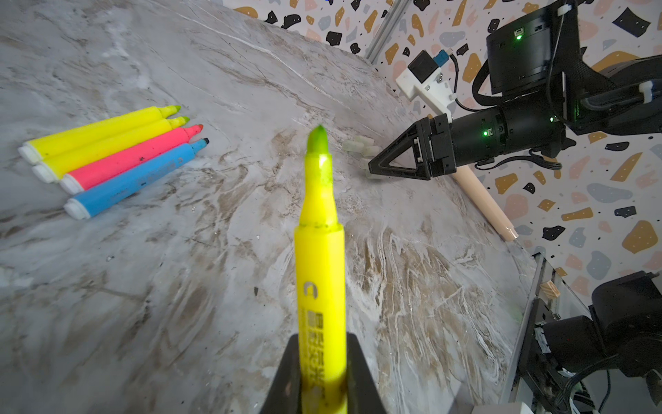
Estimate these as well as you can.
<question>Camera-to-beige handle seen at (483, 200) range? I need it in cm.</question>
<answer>51.3 centimeters.</answer>
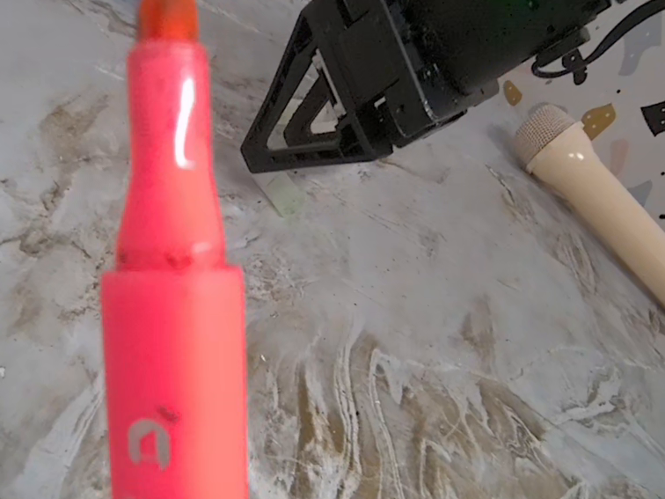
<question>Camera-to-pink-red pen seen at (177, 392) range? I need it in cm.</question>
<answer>5.4 centimeters.</answer>
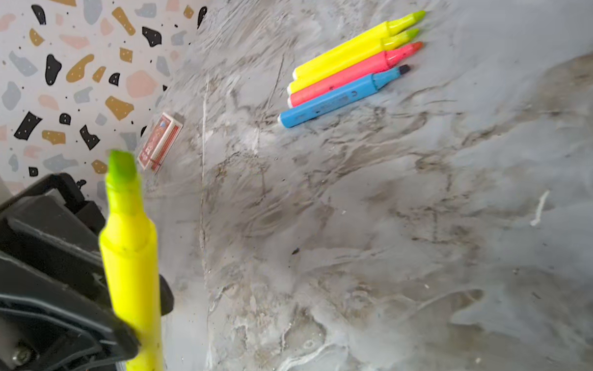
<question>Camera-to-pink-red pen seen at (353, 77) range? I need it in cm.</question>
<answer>29.3 centimeters.</answer>
